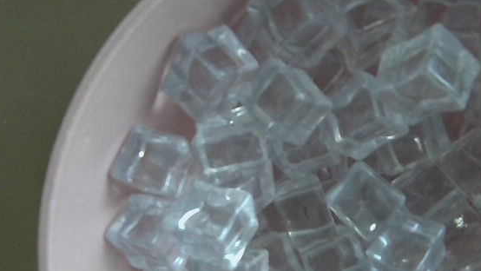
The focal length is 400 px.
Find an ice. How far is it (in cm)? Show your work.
Pixel: (151, 163)
Opposite edges: (119, 152), (186, 170)
Apparent span = sqrt((186 - 119)**2 + (170 - 152)**2) = 69 px
Actual span ~ 2.3 cm
Depth = focal length * actual span / apparent span = 400 * 2.3 / 69 = 13.3 cm
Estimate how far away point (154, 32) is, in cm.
11.5
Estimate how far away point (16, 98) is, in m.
0.206
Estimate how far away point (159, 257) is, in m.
0.141
